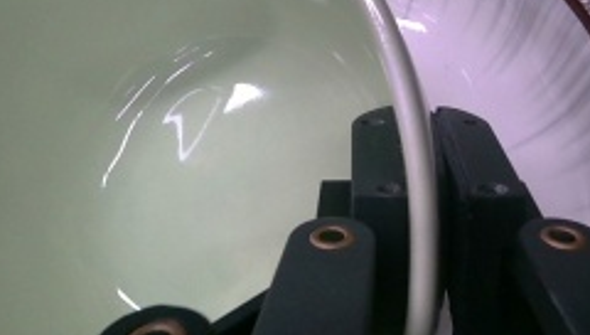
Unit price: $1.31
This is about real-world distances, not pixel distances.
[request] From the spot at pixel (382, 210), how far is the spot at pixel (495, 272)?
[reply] 18 millimeters
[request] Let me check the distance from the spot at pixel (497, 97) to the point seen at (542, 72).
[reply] 13 millimeters
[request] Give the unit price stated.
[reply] $1.31
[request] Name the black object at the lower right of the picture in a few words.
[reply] A robotic gripper
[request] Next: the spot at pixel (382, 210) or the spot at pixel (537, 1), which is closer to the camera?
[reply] the spot at pixel (382, 210)
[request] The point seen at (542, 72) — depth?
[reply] 110 millimeters
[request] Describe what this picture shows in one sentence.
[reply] A black robotic gripper holds the rim of a shiny, pale greenish bowl-like dish, with a pale purplish surface visible on the right.
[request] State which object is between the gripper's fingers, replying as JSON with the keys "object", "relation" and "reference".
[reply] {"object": "rim of a glossy pale dish", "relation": "between", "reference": "black gripper fingers"}
